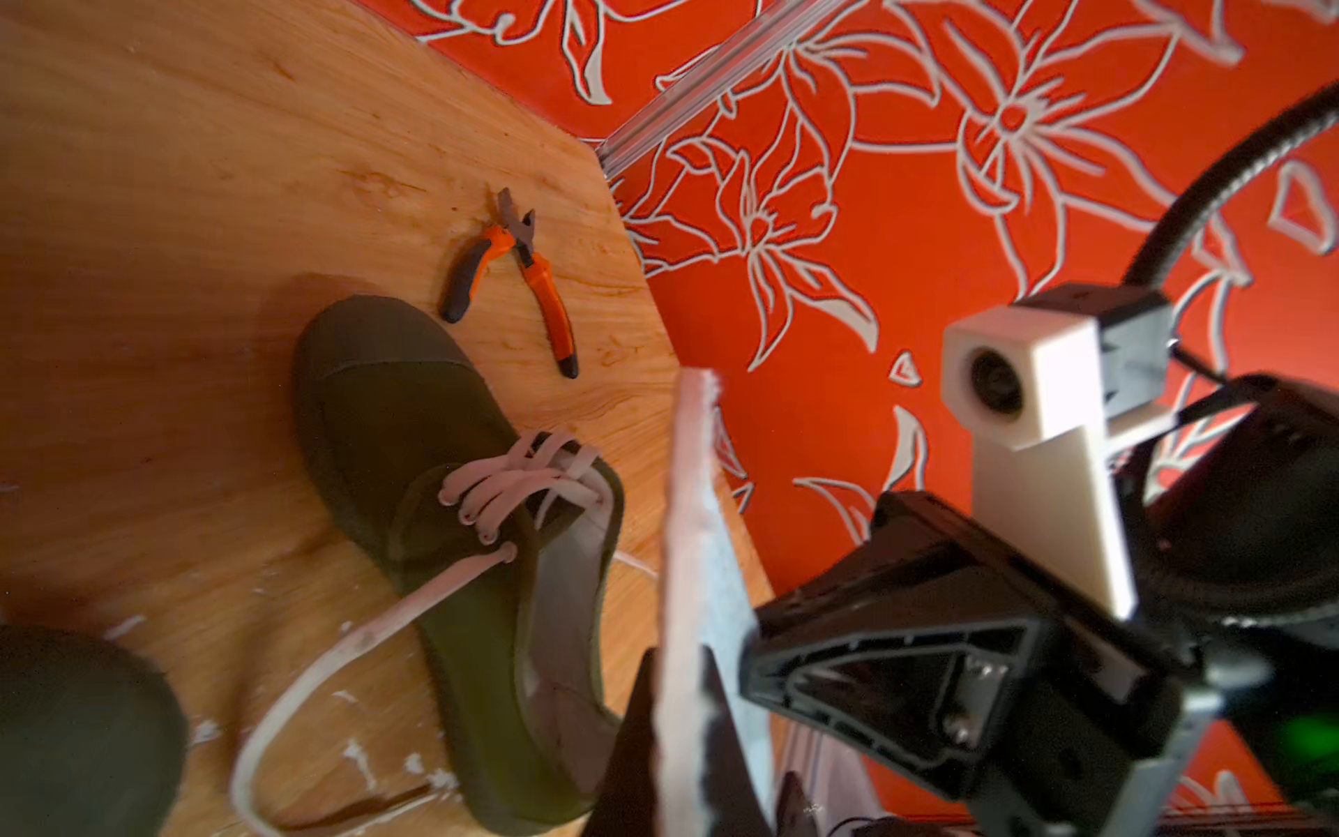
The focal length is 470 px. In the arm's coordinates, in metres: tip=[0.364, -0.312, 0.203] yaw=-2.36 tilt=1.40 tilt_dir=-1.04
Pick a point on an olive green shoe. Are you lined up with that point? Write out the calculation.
Olive green shoe: pixel (481, 513)
Going straight down, the gripper lands at: (252, 777)
Error right in the image ≈ 0.008 m
Error up in the image ≈ 0.081 m
Image right, in the arm's axes = (cos(yaw), sin(yaw)) = (cos(-2.36), sin(-2.36)) = (-0.710, -0.704)
Image up, in the arm's axes = (-sin(yaw), cos(yaw)) = (0.704, -0.710)
Move = error right * image right + error up * image up = 0.008 * (-0.710, -0.704) + 0.081 * (0.704, -0.710) = (0.051, -0.063) m
Target = tip + move = (0.364, -0.312) + (0.051, -0.063) = (0.415, -0.375) m
Length of the move = sqrt(0.051^2 + (-0.063)^2) = 0.081 m
Lined up (within 0.02 m)? 0.081 >= 0.02, so no
